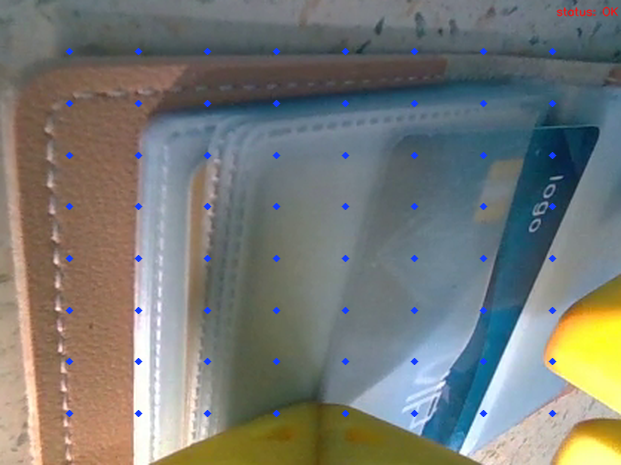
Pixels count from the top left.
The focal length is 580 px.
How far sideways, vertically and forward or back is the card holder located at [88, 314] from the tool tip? Left by 1.1in, up by 1.2in and back by 0.4in
